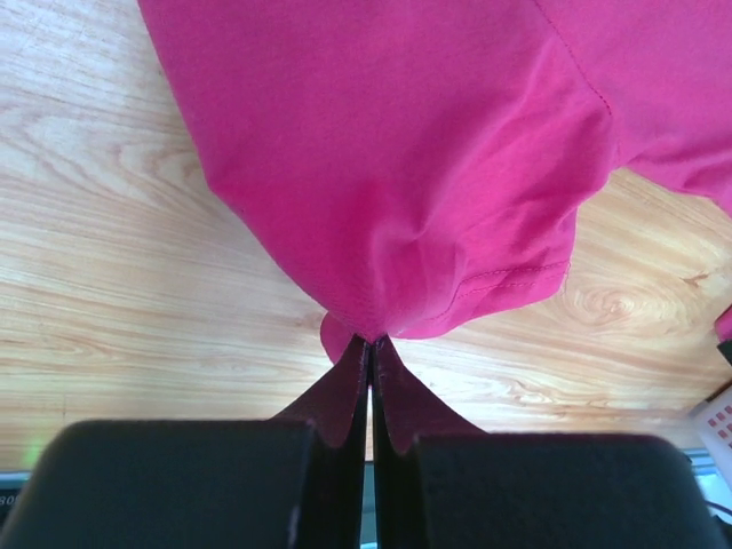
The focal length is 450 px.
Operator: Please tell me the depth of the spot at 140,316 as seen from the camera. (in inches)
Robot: 6.8in.
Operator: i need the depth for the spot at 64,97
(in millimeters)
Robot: 120mm.
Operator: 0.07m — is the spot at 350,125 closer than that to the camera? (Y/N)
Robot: N.
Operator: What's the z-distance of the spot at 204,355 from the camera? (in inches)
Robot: 7.7in.
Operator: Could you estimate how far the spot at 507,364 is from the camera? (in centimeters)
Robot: 28.6cm.
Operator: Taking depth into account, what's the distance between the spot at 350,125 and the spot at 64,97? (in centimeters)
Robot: 8.1cm.
